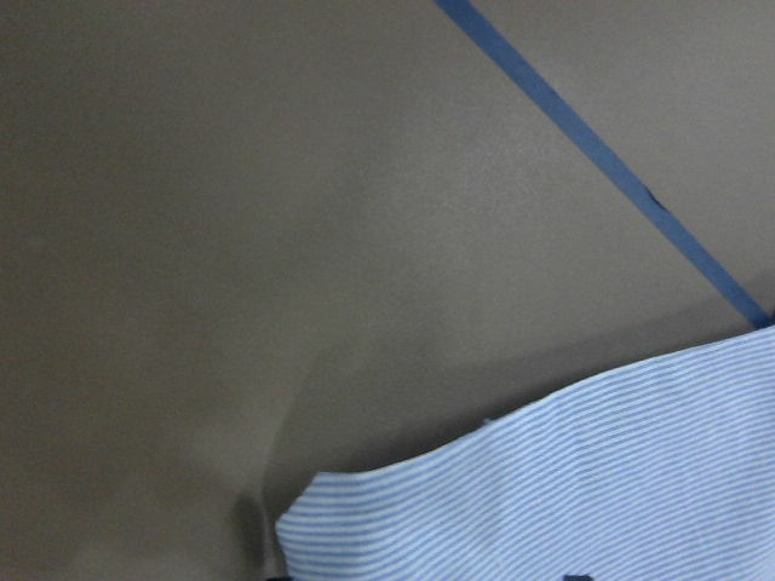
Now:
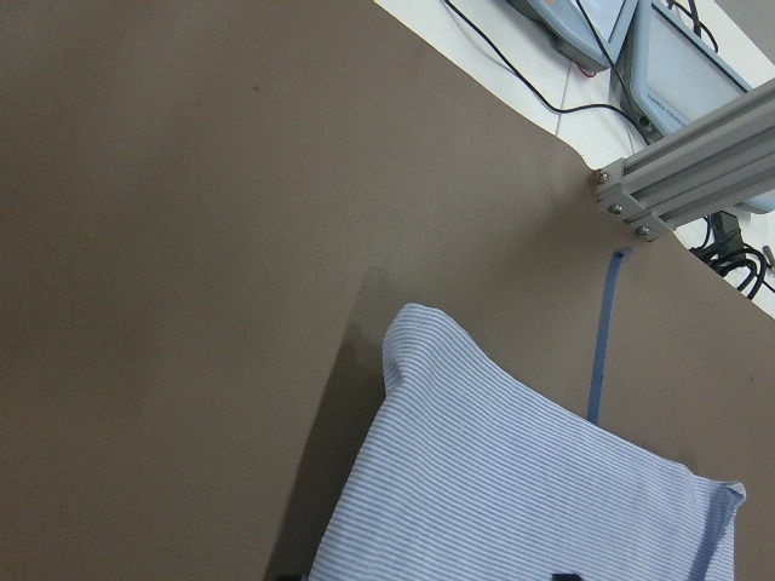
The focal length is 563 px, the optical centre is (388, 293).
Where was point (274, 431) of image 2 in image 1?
out of view
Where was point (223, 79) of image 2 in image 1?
out of view
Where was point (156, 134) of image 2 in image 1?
out of view
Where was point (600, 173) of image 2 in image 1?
out of view
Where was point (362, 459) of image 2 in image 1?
out of view
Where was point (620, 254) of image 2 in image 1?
out of view
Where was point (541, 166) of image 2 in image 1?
out of view
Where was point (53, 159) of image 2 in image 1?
out of view
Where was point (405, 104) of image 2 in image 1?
out of view
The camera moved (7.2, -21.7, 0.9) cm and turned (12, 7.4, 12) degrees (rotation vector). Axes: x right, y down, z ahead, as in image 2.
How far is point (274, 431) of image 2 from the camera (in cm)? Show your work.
Match in image 1: out of view, so can't triangulate
Depth by eye ~ 25.6 cm
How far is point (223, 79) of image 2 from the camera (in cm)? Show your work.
Match in image 1: out of view, so can't triangulate
Depth by eye ~ 29.4 cm
